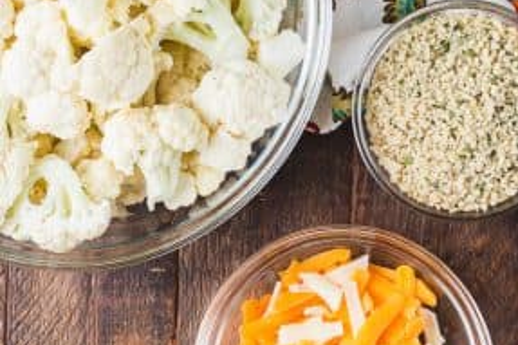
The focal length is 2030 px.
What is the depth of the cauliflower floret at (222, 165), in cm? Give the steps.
Edge pixels: (243, 138), (199, 194)
Actual size: about 3.0 cm
Size in the image = sqrt((243 - 199)^2 + (194 - 138)^2) = 71 px
Distance from the camera = focal length * actual size / size in the image = 2030 * 3.0 / 71 = 85.8 cm
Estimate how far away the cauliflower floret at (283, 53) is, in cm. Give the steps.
Edge pixels: (285, 29), (285, 78)
Actual size: about 2.1 cm
Size in the image = 78 - 29 = 49 px
Distance from the camera = focal length * actual size / size in the image = 2030 * 2.1 / 49 = 87.0 cm
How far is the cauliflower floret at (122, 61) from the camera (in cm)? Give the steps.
Edge pixels: (117, 28), (117, 110)
Actual size: about 3.3 cm
Size in the image = 110 - 28 = 82 px
Distance from the camera = focal length * actual size / size in the image = 2030 * 3.3 / 82 = 81.7 cm
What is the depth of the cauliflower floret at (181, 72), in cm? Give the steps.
Edge pixels: (177, 42), (177, 103)
Actual size: about 2.5 cm
Size in the image = 103 - 42 = 61 px
Distance from the camera = focal length * actual size / size in the image = 2030 * 2.5 / 61 = 83.2 cm
